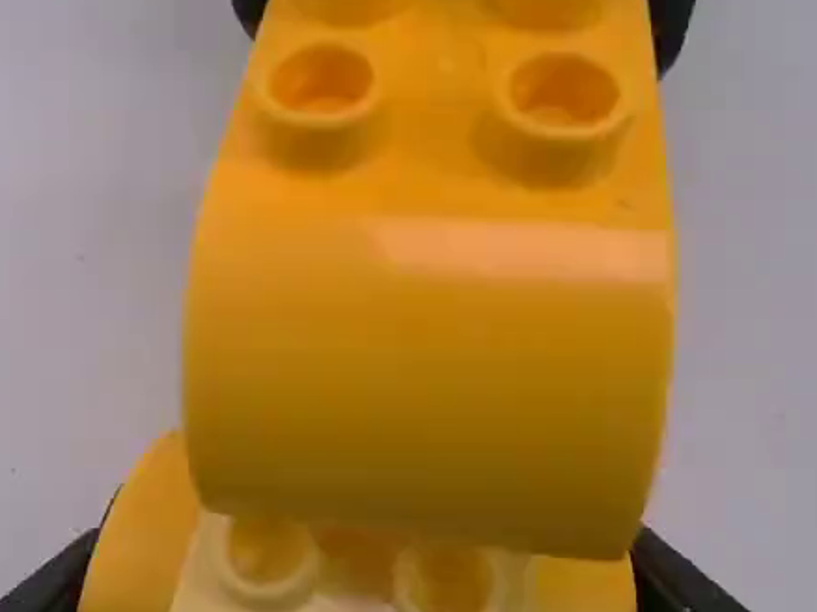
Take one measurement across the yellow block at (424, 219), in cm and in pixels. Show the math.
Physical size ≈ 3.2 cm
Opposite edges: (205, 192), (671, 251)
Size in the image = sqrt((671 - 205)^2 + (251 - 192)^2) = 470 px
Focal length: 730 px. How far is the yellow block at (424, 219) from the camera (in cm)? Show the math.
Distance = focal length * physical size / size in the image = 730 * 3.2 / 470 = 5.0 cm
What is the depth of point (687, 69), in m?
0.162
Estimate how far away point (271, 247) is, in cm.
4.9
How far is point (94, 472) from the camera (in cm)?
11.4
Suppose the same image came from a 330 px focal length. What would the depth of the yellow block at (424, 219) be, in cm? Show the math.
Distance = focal length * physical size / size in the image = 330 * 3.2 / 470 = 2.2 cm
